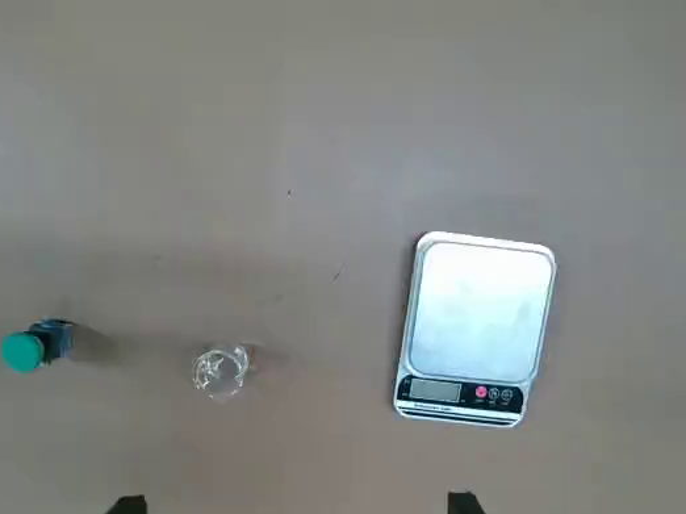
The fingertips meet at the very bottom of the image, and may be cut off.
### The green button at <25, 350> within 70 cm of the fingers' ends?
yep

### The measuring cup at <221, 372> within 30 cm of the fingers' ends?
nope

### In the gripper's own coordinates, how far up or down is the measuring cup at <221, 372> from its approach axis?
down: 5.4 cm

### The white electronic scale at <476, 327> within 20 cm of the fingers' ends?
nope

